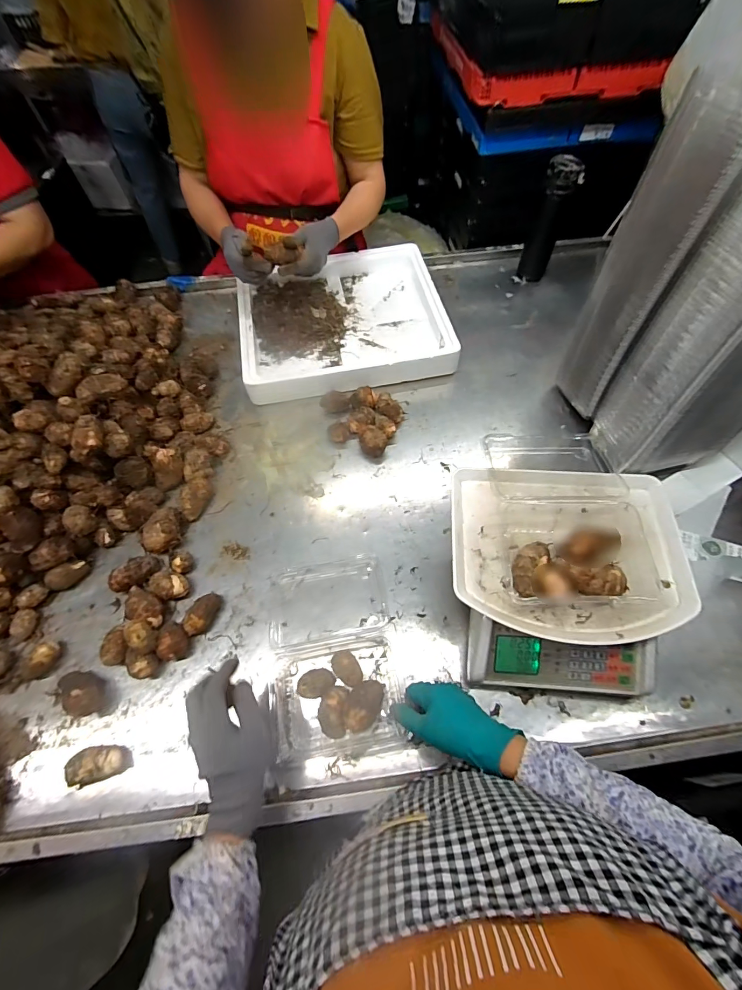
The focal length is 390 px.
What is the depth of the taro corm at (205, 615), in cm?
58.6
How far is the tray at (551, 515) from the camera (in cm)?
50.4
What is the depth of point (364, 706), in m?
0.496
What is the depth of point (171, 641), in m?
0.548
